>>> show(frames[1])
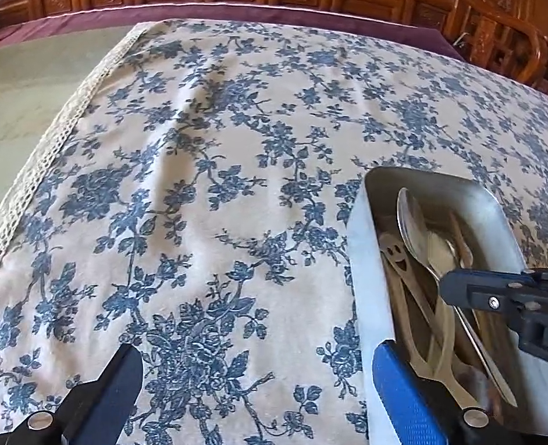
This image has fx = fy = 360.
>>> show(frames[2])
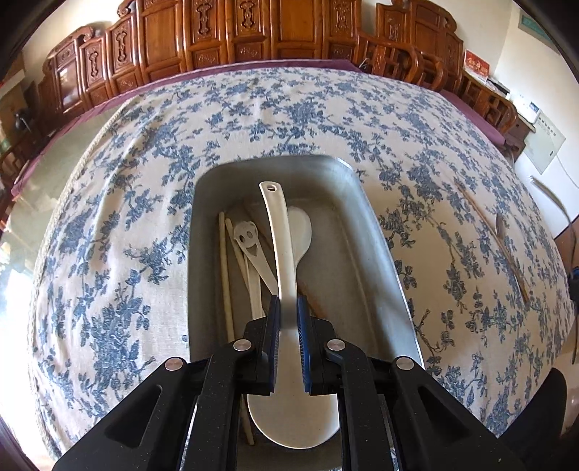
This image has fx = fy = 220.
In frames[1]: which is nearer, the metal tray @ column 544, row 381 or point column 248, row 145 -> It's the metal tray @ column 544, row 381.
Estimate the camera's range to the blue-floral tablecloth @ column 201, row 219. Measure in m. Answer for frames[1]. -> 0.275 m from the camera.
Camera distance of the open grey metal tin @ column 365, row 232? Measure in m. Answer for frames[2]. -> Approximately 0.158 m.
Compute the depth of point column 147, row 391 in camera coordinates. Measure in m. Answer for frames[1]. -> The camera is 0.185 m from point column 147, row 391.
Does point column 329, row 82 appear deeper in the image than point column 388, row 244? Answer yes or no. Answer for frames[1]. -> yes
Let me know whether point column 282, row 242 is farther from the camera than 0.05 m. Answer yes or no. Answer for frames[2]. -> yes
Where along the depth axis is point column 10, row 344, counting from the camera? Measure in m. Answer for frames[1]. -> Looks like 0.187 m.
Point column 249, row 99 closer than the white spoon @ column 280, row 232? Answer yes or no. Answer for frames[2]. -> no
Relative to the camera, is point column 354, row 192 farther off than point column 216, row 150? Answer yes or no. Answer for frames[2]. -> no
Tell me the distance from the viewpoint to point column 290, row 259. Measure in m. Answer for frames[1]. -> Looks like 0.260 m.
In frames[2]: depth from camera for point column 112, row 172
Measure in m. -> 0.238 m, roughly.
